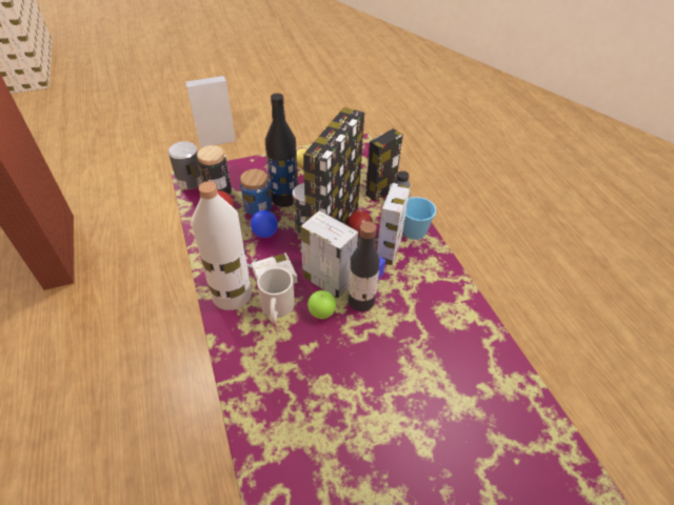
So which is further, the jar at [255, 192] or the surface at [450, 228]? Answer: The surface at [450, 228], I'd say.
From where the camera is, is the bottle at [281, 155] the more distant one compared to the surface at [317, 183]? Reply YES or NO. Answer: YES.
What's the distance from my viewpoint to the mug at [276, 284]? Answer: Approximately 1090 mm.
Compute the depth of the surface at [420, 224] in camera coordinates. Answer: About 1176 mm.
Between the mug at [276, 284] and the bottle at [281, 155], what's the distance? Answer: I'd say 317 mm.
